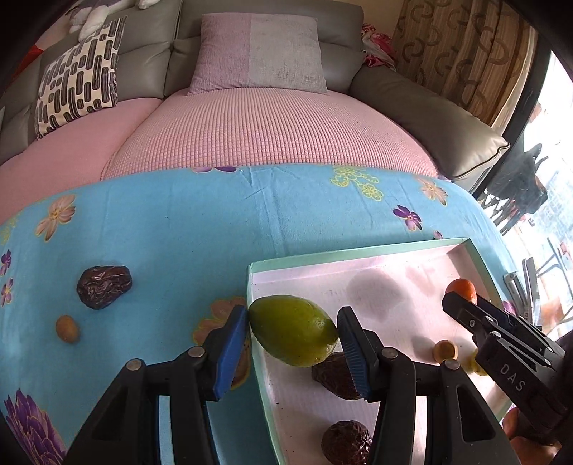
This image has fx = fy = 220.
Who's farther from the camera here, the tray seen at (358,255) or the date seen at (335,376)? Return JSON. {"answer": "tray"}
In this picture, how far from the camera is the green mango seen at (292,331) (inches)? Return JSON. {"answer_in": 4.1}
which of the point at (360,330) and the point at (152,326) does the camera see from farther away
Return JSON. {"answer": "point at (152,326)"}
